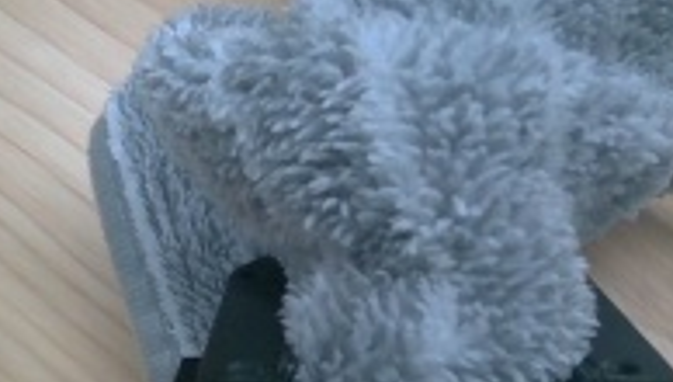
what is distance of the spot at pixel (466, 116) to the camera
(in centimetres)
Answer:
8.0 centimeters
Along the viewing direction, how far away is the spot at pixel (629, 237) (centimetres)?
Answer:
16.3 centimeters
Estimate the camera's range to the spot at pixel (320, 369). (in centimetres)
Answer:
7.7 centimeters
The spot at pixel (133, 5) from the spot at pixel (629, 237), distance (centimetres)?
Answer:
12.7 centimeters
